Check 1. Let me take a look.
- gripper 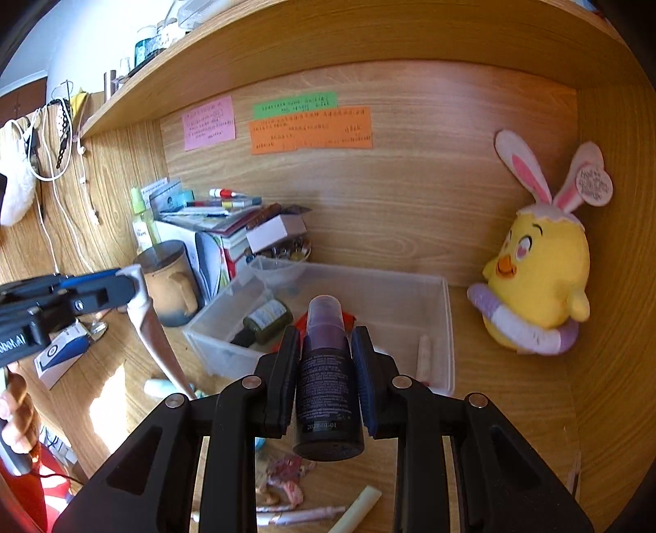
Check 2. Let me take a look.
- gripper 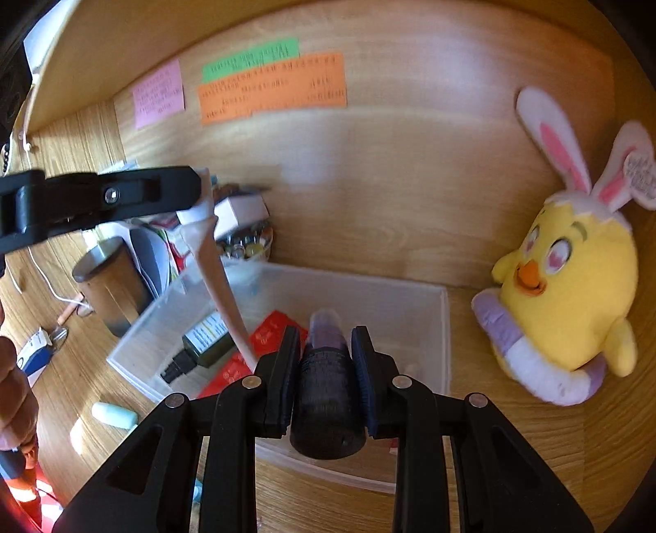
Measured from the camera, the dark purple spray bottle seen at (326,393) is 8 cm away.
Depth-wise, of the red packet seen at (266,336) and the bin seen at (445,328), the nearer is the bin.
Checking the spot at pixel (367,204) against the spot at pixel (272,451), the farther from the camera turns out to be the spot at pixel (367,204).
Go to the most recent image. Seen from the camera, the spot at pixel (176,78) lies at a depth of 24 cm.
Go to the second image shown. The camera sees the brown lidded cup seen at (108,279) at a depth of 22 cm.
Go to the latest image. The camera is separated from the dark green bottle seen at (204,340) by 21 cm.
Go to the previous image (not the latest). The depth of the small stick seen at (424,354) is 26 cm.
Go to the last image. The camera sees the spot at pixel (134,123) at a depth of 31 cm.
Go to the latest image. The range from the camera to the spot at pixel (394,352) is 24 cm.
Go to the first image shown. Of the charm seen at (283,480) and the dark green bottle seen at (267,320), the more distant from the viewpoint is the dark green bottle.
